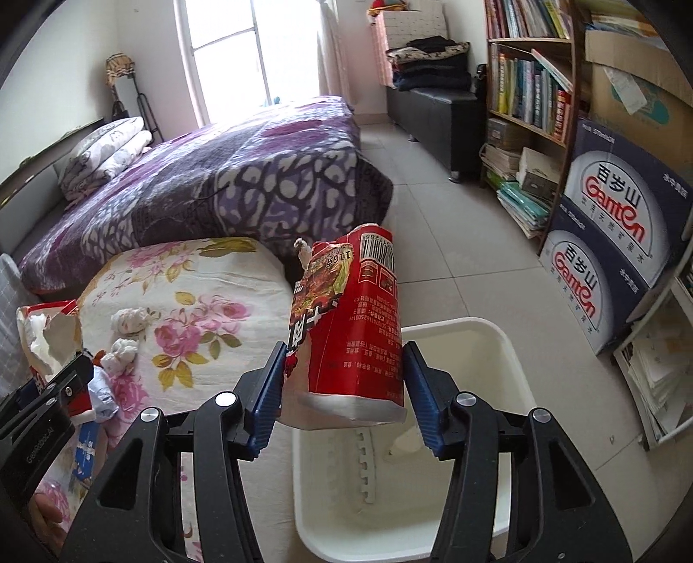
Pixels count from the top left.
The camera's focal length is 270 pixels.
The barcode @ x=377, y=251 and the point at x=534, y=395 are 54.4 cm apart.
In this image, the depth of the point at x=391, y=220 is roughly 90.9 cm.
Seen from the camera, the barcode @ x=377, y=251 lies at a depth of 12.3 cm.
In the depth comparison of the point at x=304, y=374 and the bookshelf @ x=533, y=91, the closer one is the point at x=304, y=374.
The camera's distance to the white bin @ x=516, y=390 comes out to 21.4 cm.
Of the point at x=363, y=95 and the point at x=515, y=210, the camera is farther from the point at x=363, y=95.
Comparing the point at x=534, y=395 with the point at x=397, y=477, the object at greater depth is the point at x=534, y=395.
